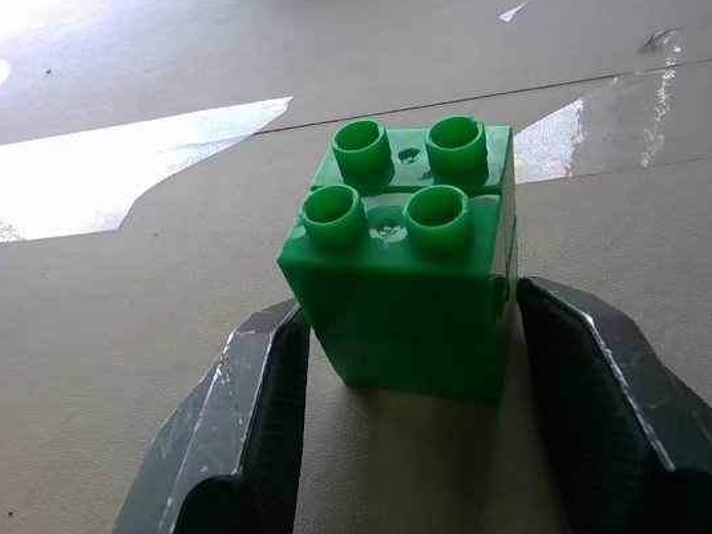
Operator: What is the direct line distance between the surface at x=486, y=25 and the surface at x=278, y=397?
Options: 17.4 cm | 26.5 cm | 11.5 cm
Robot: 17.4 cm
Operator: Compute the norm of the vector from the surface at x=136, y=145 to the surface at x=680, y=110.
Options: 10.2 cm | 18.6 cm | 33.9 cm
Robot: 18.6 cm
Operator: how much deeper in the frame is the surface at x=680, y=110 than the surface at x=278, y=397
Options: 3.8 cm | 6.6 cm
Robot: 6.6 cm
